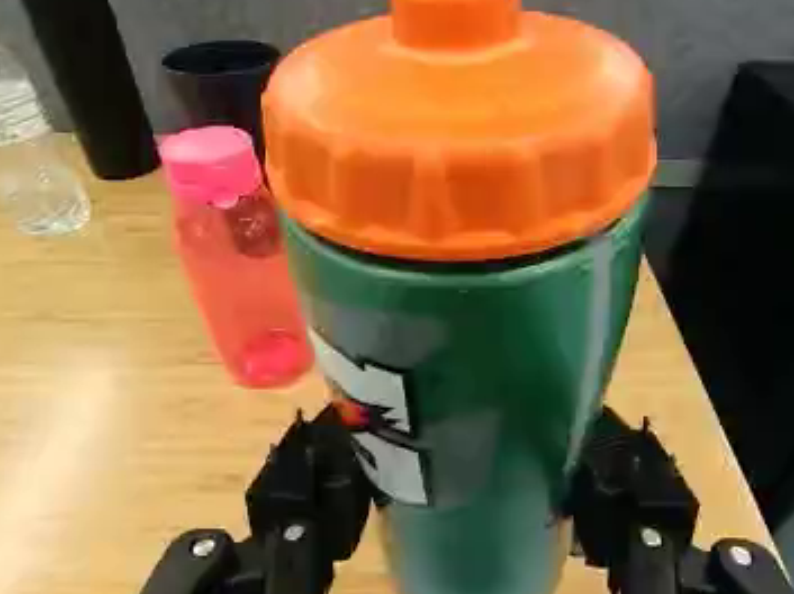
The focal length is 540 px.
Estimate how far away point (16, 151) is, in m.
0.48
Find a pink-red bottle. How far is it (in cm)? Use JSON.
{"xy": [228, 228], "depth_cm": 31.2}
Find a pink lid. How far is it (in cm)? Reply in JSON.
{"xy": [212, 167], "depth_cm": 29.0}
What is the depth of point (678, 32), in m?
0.67
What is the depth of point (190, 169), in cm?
28.9
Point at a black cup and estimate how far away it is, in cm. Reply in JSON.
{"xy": [217, 77], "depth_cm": 40.1}
